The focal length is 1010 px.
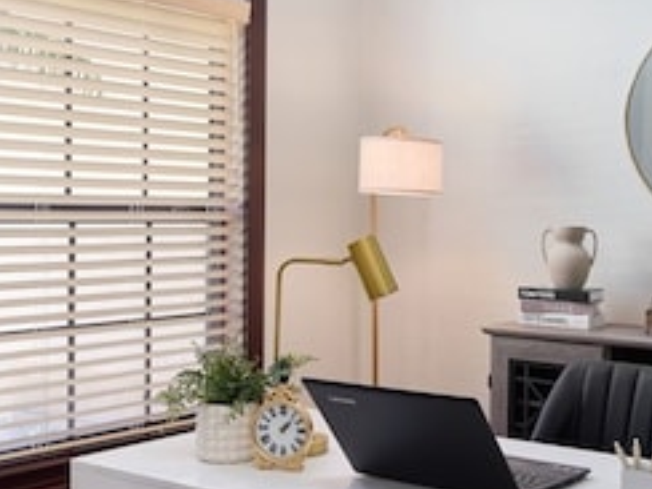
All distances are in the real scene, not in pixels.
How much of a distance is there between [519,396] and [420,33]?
5.37ft

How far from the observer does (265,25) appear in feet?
13.0

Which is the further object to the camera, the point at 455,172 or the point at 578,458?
the point at 455,172

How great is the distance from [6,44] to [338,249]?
1.64m

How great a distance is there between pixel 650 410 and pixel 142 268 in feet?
6.29

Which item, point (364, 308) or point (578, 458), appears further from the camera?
point (364, 308)

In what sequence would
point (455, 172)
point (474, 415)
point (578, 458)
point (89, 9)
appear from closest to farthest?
point (474, 415)
point (578, 458)
point (89, 9)
point (455, 172)

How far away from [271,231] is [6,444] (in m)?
1.26

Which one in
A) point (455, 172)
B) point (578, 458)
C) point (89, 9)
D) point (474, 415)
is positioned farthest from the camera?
point (455, 172)

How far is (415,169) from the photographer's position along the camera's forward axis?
3666 mm

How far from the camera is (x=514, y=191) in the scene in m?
3.90

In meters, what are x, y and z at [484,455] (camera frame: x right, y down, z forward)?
(0.28, 0.36, 1.74)

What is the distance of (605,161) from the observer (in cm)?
364

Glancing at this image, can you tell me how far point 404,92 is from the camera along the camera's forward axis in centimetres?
426

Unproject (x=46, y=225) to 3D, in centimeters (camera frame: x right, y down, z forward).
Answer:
(-88, -6, 336)

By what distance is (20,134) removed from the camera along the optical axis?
3265mm

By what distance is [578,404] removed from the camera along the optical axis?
254 cm

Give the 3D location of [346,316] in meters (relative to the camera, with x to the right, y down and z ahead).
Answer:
(0.10, 0.31, 4.41)

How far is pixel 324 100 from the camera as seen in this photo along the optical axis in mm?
4268

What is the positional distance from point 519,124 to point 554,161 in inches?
8.6

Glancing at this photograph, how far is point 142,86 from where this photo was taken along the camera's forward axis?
3.62 m

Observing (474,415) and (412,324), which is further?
(412,324)

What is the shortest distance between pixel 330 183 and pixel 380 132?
1.05 ft
